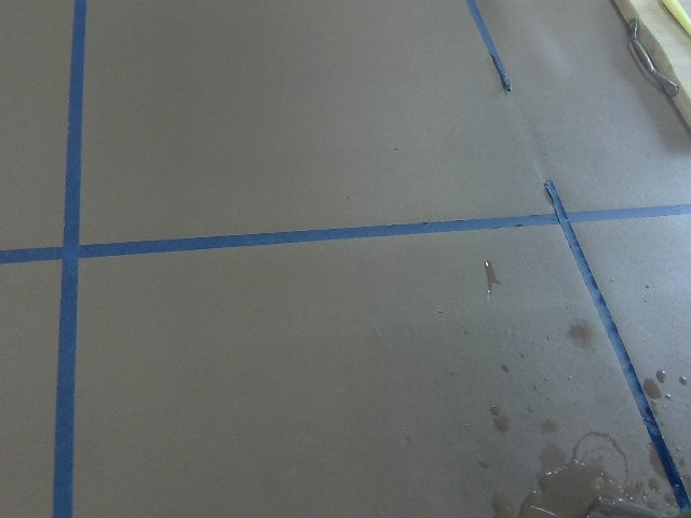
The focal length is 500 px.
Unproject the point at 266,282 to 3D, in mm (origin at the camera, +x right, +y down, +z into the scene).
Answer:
(-58, 15, 366)

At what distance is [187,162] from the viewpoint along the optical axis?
0.396 metres

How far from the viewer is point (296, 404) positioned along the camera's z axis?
332 millimetres

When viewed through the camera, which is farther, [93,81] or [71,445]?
[93,81]

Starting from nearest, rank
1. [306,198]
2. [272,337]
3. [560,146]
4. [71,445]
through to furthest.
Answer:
[71,445]
[272,337]
[306,198]
[560,146]

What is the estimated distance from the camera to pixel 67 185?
366mm

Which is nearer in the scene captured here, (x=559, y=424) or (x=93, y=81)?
(x=559, y=424)

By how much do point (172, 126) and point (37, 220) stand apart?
0.125m

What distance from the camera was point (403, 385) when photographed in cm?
35.3

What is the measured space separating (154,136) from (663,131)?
0.517 metres

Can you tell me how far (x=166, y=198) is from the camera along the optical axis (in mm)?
379

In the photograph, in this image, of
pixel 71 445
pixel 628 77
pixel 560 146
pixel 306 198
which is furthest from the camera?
pixel 628 77

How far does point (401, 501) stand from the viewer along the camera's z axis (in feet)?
1.047

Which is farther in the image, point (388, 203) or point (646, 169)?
point (646, 169)

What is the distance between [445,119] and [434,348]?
0.750ft

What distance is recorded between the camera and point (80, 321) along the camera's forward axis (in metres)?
0.326

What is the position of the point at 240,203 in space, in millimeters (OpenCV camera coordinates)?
(-82, -45, 390)

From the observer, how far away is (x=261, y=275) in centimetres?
36.7

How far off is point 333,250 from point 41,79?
0.273m

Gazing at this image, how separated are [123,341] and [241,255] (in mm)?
99

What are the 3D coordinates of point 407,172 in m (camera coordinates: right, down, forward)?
(0.054, -0.079, 0.440)

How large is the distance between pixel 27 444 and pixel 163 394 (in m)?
0.078

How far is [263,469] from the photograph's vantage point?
1.017ft
